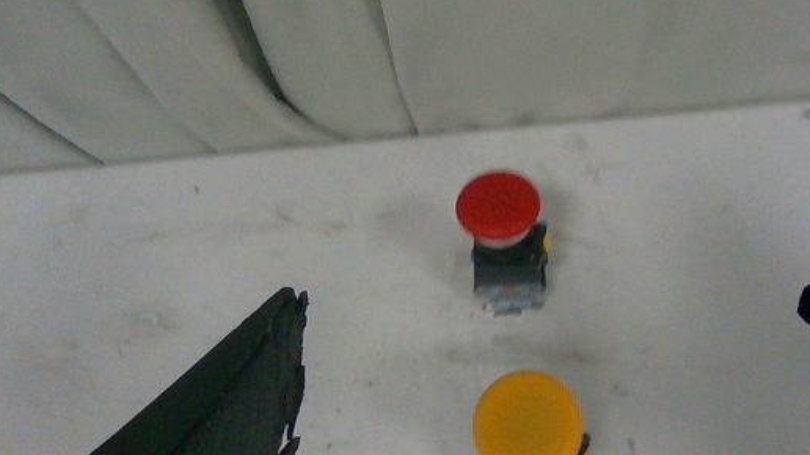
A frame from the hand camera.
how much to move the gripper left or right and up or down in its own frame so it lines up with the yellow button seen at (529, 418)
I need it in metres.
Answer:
To line the gripper up with the yellow button seen at (529, 418) in its own frame, it should move 0.008 metres to the right and 0.118 metres down.
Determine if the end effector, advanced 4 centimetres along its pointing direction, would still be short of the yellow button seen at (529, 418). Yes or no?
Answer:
Yes.
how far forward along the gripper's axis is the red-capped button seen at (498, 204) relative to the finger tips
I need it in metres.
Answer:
Close to 0.152 metres.
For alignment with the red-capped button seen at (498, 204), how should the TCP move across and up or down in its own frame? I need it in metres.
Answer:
It's 0.002 metres to the left and 0.090 metres down in the gripper's frame.
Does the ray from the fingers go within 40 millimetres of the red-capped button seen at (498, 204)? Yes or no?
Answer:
No.
